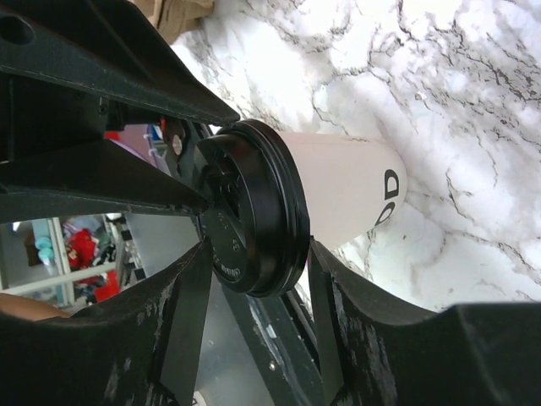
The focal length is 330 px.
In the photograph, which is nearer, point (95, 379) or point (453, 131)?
point (95, 379)

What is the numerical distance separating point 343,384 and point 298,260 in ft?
0.25

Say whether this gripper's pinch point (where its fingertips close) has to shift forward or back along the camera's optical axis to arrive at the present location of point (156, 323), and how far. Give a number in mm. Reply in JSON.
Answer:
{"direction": "back", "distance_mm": 71}

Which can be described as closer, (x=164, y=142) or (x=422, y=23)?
(x=422, y=23)

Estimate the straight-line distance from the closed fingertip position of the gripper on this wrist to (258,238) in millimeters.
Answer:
9

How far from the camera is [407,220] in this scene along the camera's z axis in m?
0.23

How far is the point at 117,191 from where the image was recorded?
0.16 metres

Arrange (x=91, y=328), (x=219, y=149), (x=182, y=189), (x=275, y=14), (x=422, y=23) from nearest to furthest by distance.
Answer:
(x=91, y=328)
(x=219, y=149)
(x=182, y=189)
(x=422, y=23)
(x=275, y=14)

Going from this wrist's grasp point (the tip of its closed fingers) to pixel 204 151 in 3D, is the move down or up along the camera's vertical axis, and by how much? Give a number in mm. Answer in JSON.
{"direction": "up", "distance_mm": 46}

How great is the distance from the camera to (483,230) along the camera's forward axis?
0.624 feet

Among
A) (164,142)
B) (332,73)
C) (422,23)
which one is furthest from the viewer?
(164,142)

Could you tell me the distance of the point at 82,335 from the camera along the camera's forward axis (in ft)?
0.16

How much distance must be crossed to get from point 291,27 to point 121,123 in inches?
12.42

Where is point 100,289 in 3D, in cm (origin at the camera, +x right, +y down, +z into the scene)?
(-55.1, 27.1, 105.2)

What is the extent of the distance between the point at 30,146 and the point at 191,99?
85mm

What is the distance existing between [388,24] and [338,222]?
0.14 m

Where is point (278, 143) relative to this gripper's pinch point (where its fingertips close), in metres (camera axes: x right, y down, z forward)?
(0.009, -0.047, 0.002)

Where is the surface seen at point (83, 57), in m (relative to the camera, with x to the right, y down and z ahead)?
(-0.067, -0.052, 0.115)

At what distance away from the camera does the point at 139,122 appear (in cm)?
51.4

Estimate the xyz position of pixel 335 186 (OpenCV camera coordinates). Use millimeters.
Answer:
(32, -9, 170)

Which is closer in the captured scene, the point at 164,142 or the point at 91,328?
the point at 91,328

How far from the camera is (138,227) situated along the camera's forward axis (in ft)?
2.68

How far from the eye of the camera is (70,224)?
6.853ft

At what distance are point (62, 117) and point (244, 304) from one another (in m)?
0.33

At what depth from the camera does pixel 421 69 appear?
7.95 inches

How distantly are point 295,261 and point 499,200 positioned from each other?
0.400 ft

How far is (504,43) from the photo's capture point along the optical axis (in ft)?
0.55
